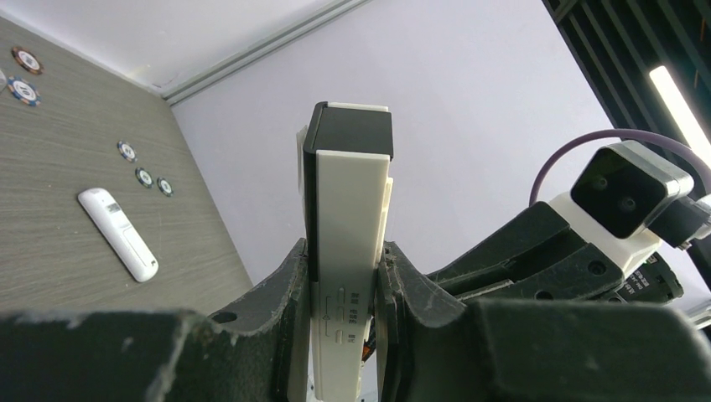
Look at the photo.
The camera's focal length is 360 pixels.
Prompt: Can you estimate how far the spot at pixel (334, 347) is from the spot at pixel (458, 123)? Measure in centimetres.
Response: approx. 81.0 cm

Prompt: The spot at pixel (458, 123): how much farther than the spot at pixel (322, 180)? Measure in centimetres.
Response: approx. 77.6 cm

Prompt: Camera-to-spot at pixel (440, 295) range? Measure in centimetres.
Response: approx. 8.7 cm

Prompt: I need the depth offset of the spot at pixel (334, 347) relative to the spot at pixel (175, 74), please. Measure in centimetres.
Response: approx. -71.8 cm

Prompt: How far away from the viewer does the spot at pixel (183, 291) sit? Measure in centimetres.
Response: approx. 58.6 cm

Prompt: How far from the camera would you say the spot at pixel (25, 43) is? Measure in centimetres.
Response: approx. 51.6 cm

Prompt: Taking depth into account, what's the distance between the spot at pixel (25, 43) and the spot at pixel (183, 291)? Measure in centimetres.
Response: approx. 42.8 cm

